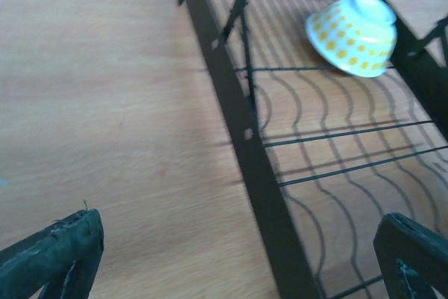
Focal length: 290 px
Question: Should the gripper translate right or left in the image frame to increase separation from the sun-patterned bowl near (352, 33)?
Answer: left

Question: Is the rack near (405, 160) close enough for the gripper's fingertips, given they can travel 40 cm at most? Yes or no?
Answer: Yes

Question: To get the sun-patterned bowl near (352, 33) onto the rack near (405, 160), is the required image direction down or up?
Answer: down

